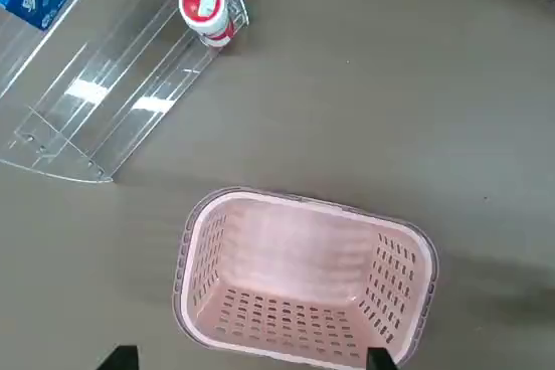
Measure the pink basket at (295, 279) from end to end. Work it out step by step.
True size ≈ 29.7 cm
Edge pixels: (178, 258), (429, 304)
Size in the image = √((429 - 178)² + (304 - 258)²) = 255 px
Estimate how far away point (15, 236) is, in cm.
61.6
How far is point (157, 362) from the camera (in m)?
0.659
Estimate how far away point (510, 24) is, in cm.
57.0
